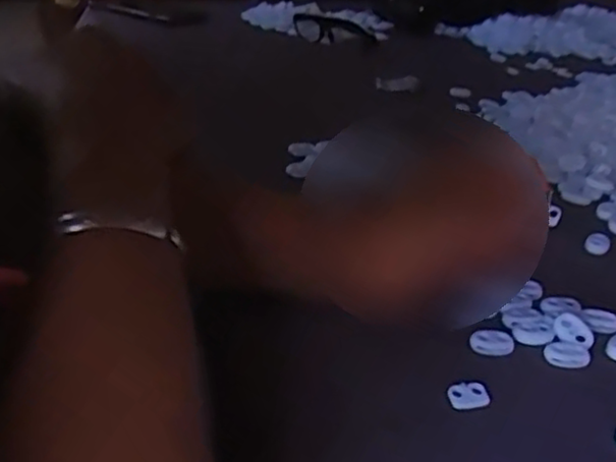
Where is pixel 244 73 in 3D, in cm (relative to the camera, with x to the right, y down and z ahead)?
(-7.7, -19.1, 88.1)

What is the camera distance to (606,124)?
2.191 ft

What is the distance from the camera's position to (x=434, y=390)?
0.34 metres

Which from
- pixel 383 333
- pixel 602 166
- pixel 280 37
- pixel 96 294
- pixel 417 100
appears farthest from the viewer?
pixel 280 37

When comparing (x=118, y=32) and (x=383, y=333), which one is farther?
(x=118, y=32)

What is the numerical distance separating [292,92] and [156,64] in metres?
0.28

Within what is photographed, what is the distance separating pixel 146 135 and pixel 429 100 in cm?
45.5

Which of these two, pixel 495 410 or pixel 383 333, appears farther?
pixel 383 333

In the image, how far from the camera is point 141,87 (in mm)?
1045

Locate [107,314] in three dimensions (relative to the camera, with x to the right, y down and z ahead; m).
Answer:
(-0.070, 0.029, 0.256)

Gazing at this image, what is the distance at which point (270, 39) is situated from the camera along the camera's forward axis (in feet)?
3.19

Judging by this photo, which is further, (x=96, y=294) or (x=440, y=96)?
(x=440, y=96)

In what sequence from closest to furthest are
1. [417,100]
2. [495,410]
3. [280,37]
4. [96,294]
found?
[96,294] < [495,410] < [417,100] < [280,37]

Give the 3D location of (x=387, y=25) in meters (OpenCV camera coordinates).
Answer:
(0.117, -0.302, 1.062)

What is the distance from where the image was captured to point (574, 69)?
975 mm

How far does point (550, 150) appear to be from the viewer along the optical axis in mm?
626

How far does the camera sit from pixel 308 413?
0.33 metres

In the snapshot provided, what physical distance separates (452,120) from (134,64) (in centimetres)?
50.3

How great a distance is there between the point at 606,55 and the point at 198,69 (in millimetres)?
618

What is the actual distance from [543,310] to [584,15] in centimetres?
95.1

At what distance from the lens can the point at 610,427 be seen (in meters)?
0.32

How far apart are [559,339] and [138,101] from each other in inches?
32.23

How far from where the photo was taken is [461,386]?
0.34m
